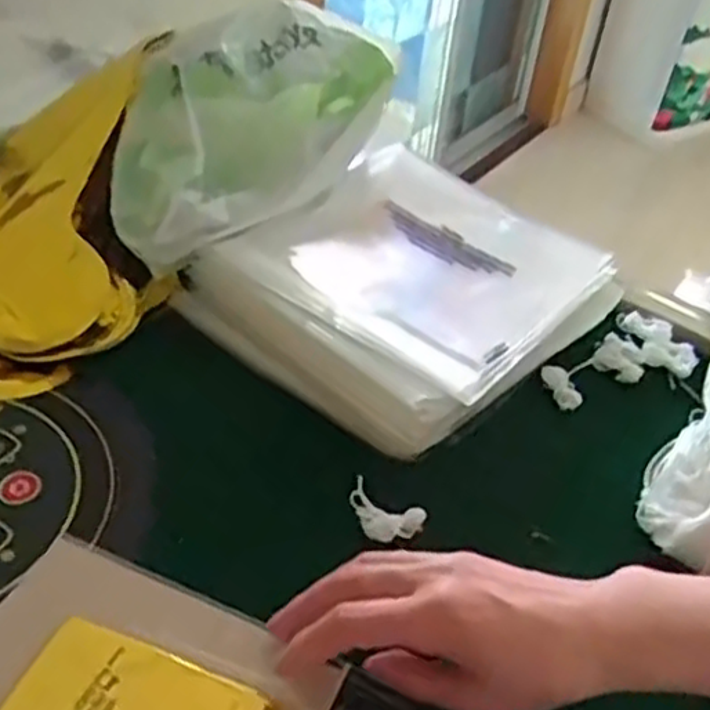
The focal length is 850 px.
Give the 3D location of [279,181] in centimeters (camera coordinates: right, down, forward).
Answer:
(-6.1, -14.1, 69.6)

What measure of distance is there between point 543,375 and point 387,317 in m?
0.11

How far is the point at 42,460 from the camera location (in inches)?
19.04

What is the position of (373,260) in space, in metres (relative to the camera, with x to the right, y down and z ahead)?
(0.013, -0.066, 0.597)

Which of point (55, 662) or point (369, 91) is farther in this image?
point (369, 91)

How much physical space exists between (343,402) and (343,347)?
3.4 cm

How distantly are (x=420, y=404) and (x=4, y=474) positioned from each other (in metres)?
0.23

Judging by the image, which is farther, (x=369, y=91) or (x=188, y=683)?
(x=369, y=91)

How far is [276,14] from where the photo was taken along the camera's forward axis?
651 mm

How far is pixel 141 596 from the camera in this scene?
0.42 m

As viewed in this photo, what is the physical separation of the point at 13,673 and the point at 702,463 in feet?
1.23

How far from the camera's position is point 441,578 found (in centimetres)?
36.7

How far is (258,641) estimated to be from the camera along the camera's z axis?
0.40 m

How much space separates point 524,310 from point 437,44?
1.77 meters

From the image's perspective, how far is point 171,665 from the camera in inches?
15.25

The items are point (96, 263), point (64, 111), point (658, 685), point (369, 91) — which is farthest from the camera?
point (369, 91)

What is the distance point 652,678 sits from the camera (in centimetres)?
36.0

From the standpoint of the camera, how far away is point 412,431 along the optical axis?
0.50m

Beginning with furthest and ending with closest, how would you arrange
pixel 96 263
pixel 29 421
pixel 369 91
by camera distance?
pixel 369 91, pixel 96 263, pixel 29 421

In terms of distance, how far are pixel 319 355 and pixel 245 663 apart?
19.7cm

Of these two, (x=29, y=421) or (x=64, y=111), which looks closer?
(x=29, y=421)

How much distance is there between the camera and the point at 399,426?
1.635 feet

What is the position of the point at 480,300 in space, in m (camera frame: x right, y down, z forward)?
(0.084, -0.037, 0.575)
